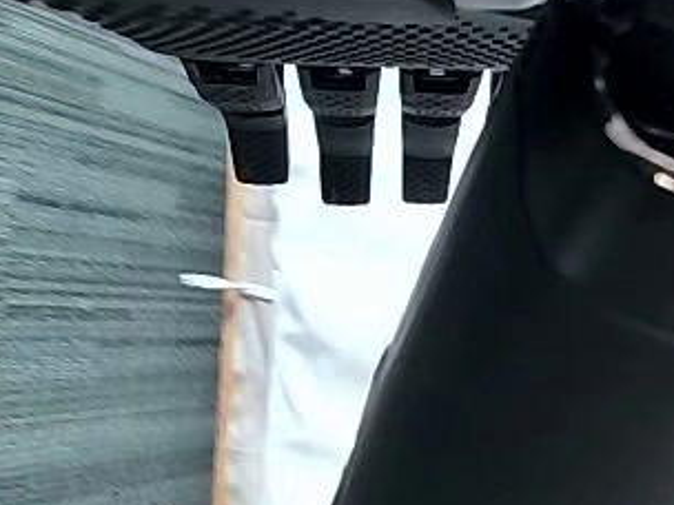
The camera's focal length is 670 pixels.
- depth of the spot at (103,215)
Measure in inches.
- 30.4 inches.
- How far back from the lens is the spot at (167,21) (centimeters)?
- 7.2 centimeters.
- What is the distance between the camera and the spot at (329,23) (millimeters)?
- 73 millimeters.
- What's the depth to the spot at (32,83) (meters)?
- 0.703 meters.
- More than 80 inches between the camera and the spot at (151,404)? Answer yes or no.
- No.
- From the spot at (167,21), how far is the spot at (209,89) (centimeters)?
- 6.1 centimeters.
